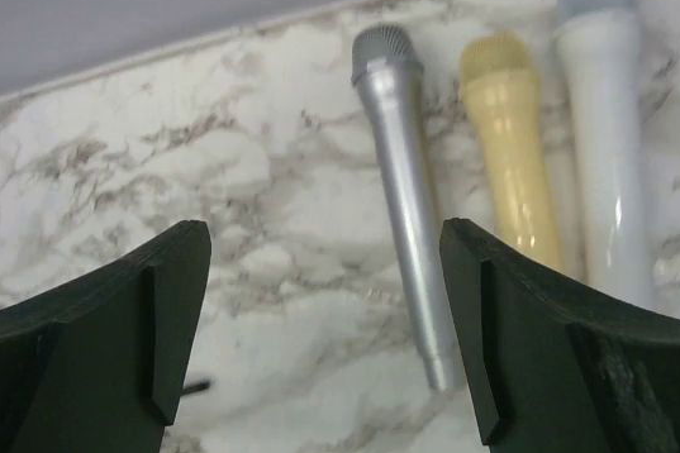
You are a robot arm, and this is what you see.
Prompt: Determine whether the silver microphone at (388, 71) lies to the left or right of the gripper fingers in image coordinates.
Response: right

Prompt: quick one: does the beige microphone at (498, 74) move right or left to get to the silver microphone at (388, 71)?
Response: left

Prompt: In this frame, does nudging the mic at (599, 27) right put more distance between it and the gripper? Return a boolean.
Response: true

